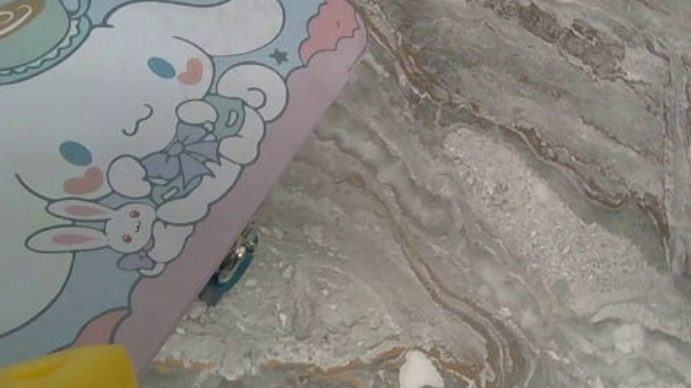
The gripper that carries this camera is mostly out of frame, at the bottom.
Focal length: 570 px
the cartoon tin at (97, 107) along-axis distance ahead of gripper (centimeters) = 7.2
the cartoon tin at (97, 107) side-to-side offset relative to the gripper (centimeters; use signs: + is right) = -8.3
